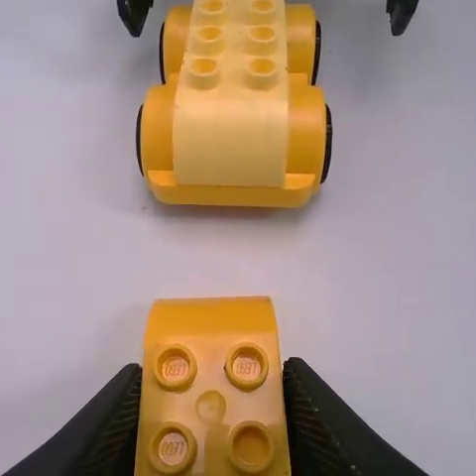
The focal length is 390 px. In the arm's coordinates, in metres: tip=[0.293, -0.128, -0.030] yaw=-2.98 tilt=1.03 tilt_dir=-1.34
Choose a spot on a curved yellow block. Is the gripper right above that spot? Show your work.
Curved yellow block: pixel (208, 327)
Spot straight below the gripper: (214, 382)
Offset right in the picture: about 0.000 m
Offset up in the picture: about 0.010 m
Picture right, in the arm's axes = (cos(yaw), sin(yaw)) = (cos(-2.98), sin(-2.98)) = (-0.987, -0.161)
Picture up, in the arm's axes = (-sin(yaw), cos(yaw)) = (0.161, -0.987)
Move = offset right * picture right + offset up * picture up = 0.000 * (-0.987, -0.161) + 0.010 * (0.161, -0.987) = (0.002, -0.010) m
Goal = tip + move = (0.293, -0.128) + (0.002, -0.010) = (0.295, -0.138) m
Length of the move = sqrt(0.002^2 + (-0.010)^2) = 0.010 m
Lined up (within 0.02 m)? 0.010 < 0.02, so yes
